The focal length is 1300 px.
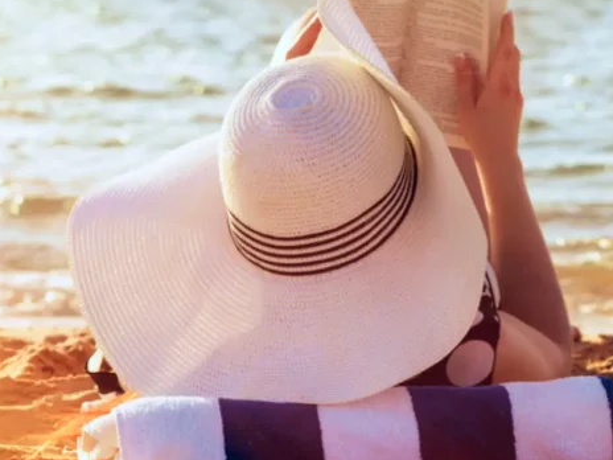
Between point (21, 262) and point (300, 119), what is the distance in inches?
149

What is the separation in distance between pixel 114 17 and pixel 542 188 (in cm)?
2104

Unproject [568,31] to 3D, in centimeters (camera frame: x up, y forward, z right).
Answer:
(344, 2237, 453)

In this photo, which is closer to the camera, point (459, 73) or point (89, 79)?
point (459, 73)

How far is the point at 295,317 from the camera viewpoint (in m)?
2.63

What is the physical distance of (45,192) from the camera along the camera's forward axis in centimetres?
764

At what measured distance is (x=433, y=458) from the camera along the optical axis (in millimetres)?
2590

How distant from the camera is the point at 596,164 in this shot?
355 inches

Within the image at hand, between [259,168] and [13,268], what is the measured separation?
12.1 feet

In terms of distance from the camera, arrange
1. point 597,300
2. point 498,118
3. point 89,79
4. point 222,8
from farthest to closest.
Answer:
point 222,8
point 89,79
point 597,300
point 498,118

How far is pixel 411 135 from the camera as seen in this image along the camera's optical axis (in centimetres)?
278

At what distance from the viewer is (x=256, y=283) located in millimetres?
2663

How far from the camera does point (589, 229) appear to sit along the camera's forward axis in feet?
22.9

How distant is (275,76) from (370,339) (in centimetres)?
56

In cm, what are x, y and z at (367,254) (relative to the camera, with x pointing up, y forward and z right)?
(-5, 263, 12)

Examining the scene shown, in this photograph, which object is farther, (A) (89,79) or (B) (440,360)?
(A) (89,79)

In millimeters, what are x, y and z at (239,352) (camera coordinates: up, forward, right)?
(-253, 2691, -138)

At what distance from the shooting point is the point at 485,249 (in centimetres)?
271

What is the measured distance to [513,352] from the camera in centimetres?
291

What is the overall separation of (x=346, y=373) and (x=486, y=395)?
29 cm

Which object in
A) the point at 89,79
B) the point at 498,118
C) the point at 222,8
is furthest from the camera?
the point at 222,8

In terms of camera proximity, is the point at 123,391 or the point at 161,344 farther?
the point at 123,391

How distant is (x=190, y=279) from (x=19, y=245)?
3643mm
